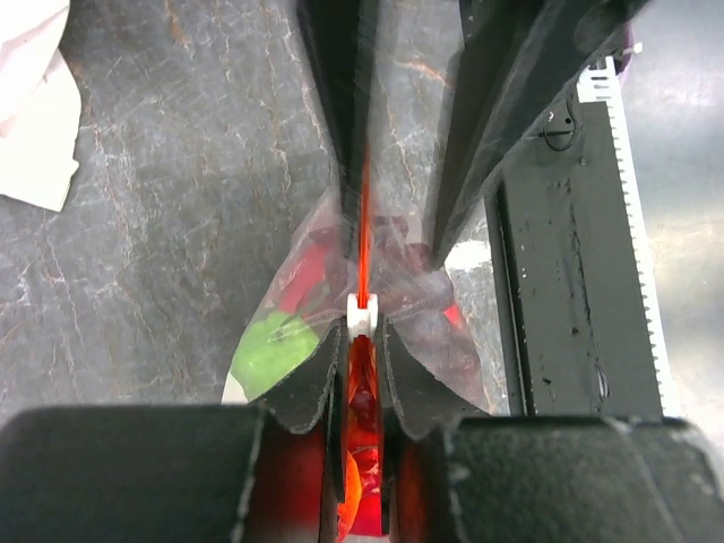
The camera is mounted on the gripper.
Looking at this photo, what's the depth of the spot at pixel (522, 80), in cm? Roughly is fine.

Close to 9 cm.

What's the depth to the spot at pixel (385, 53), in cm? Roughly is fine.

The depth is 42 cm.

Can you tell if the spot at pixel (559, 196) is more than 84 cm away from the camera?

No.

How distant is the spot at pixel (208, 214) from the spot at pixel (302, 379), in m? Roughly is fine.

Estimated: 0.33 m.

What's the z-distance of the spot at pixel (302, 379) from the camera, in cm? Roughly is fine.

9 cm.

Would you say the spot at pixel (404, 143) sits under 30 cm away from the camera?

No.

